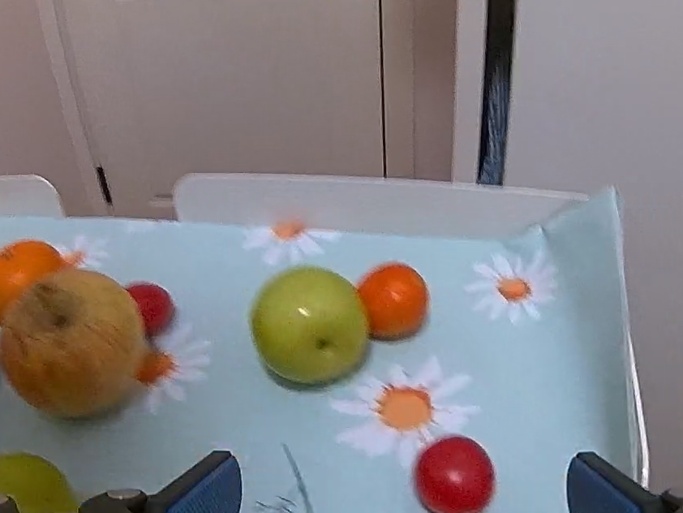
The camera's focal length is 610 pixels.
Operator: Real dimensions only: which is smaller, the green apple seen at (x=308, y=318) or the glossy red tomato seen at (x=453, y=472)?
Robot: The glossy red tomato.
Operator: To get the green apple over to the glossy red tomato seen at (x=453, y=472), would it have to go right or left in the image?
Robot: Right.
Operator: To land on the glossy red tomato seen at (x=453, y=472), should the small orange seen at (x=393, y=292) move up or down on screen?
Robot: Down.
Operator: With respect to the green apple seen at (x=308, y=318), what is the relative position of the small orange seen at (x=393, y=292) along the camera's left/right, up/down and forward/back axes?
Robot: Right by 3.7 cm, up by 1.3 cm and forward by 3.3 cm.
